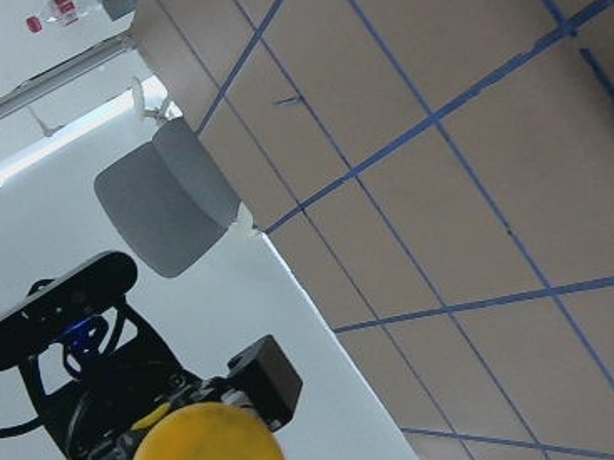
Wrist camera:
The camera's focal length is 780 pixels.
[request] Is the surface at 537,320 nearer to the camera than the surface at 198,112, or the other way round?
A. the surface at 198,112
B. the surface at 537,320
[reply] B. the surface at 537,320
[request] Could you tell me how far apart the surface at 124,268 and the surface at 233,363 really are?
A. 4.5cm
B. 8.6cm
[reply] B. 8.6cm
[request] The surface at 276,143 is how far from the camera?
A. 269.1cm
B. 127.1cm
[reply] B. 127.1cm
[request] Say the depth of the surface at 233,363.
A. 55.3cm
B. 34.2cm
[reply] B. 34.2cm
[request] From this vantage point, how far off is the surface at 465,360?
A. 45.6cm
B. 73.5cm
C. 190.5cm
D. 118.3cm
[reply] D. 118.3cm
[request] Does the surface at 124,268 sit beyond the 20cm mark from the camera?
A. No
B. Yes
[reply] B. Yes
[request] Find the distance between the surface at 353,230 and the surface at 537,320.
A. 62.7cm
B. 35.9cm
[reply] B. 35.9cm
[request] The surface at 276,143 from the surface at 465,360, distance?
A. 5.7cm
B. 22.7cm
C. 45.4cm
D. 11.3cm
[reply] C. 45.4cm
